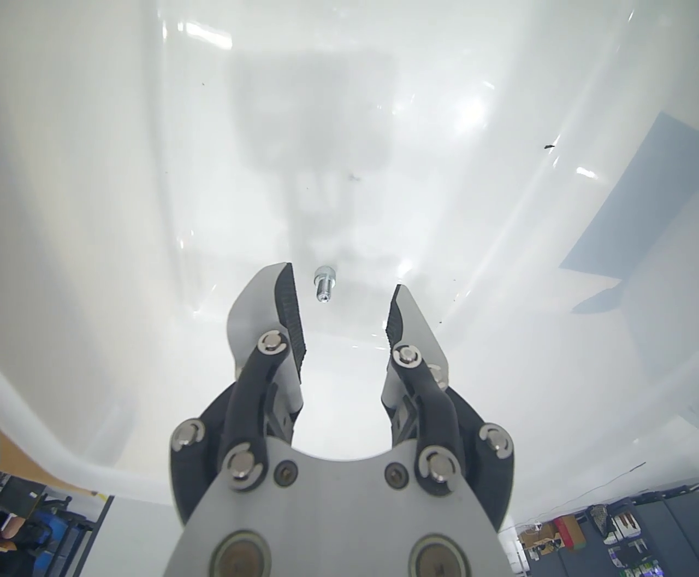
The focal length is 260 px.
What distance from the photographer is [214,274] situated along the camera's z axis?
15.1cm

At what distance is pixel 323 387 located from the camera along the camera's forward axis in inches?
8.66

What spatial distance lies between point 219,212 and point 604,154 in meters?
0.186

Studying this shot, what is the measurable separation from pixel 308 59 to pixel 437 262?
0.367ft

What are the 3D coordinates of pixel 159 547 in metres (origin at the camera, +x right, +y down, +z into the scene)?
(-0.415, 0.587, 0.539)

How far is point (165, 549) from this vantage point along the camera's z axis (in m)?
0.538

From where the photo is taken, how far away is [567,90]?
0.099 meters

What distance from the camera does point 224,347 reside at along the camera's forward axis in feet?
0.618

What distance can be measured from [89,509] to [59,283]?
482.6cm

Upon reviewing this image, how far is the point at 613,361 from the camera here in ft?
0.763

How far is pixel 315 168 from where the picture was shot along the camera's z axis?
11.8 centimetres

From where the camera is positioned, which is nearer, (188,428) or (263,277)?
(188,428)

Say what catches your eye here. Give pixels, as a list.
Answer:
- clear bin [82,327]

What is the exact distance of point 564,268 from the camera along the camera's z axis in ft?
0.499

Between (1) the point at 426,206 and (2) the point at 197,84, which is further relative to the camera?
(1) the point at 426,206

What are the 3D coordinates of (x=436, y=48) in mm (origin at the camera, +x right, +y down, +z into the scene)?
(36, -91, 93)

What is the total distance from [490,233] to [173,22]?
16.6 cm

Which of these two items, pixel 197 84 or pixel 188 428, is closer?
pixel 188 428
